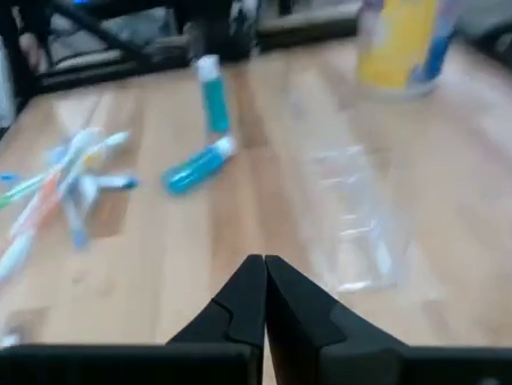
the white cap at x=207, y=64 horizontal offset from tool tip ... left: 35 mm
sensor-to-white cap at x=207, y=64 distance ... 428 mm
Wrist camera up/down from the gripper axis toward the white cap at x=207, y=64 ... up
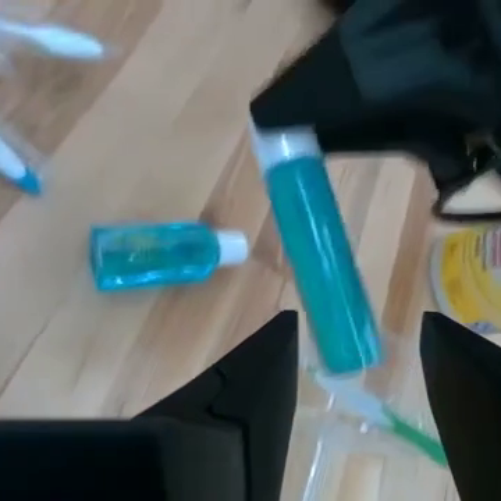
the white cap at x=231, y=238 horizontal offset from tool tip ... left: 65 mm
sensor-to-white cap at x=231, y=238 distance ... 285 mm
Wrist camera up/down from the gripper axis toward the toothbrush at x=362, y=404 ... down
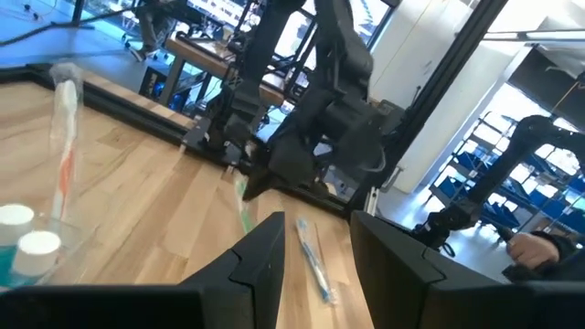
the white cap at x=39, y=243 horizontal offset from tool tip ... left: 182 mm
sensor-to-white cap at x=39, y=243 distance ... 198 mm
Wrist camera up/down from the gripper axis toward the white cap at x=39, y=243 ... down
